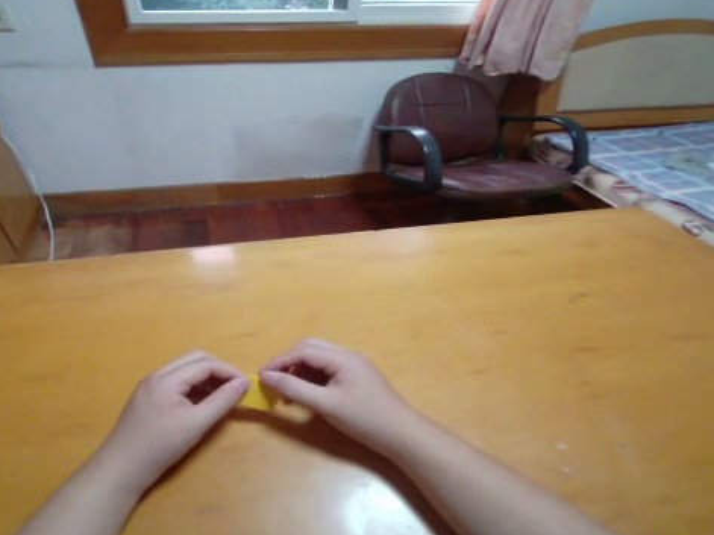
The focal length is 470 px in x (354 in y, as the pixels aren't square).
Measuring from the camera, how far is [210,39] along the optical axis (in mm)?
1468

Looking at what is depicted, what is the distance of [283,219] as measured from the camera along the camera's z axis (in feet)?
6.152

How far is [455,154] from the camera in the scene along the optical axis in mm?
1820

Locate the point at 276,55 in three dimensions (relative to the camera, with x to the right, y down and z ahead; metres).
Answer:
(-0.281, -0.992, 1.586)

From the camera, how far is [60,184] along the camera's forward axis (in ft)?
5.721

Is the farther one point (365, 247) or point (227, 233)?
point (227, 233)

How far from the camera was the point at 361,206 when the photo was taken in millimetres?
2012

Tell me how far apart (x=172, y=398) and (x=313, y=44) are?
1.697m

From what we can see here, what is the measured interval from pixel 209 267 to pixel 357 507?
1.244 ft

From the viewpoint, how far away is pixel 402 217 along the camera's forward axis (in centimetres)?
199.6

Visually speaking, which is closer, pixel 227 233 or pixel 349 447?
pixel 349 447

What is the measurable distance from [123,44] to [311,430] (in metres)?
1.663

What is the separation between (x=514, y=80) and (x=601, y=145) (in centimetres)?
44.9

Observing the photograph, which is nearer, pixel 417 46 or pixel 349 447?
pixel 349 447

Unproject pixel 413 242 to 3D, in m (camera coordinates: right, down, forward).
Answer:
(0.081, -0.050, 0.710)

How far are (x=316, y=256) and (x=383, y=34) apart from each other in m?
1.414

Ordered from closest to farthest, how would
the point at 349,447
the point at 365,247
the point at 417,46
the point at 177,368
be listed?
the point at 177,368
the point at 349,447
the point at 365,247
the point at 417,46

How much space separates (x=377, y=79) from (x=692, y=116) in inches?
53.93

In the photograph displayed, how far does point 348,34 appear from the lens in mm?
1569

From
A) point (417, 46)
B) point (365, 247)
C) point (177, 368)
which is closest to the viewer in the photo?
point (177, 368)

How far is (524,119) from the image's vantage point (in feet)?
6.133

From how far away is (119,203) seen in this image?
1.866 m

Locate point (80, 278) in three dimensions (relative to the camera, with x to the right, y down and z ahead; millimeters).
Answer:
(-347, 19, 559)
